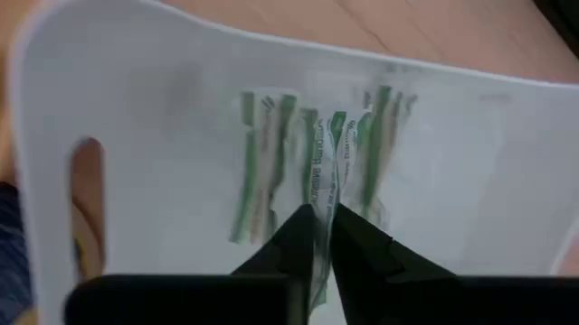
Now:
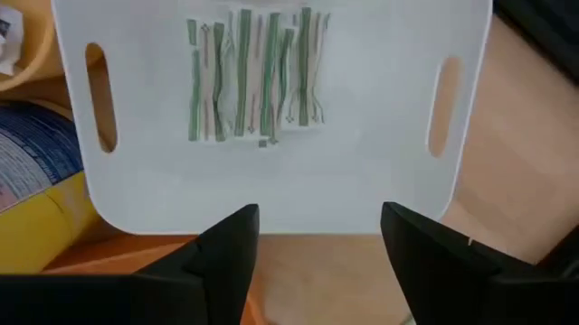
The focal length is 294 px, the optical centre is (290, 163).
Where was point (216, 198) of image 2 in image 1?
hidden
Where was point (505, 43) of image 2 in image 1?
out of view
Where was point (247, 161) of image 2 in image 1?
hidden
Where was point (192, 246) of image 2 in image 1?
on the gripper
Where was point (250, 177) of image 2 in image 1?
hidden
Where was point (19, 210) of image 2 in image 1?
out of view
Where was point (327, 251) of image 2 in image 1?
out of view
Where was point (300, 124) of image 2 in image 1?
hidden
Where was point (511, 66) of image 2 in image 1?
out of view
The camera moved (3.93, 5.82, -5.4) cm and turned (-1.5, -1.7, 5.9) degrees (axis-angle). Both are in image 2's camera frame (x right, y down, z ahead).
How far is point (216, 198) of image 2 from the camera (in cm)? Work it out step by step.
Match in image 1: hidden, so can't triangulate
Depth by eye ≈ 23.4 cm
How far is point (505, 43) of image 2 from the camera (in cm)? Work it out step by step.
Match in image 1: out of view, so can't triangulate
Depth by eye ≈ 22.3 cm
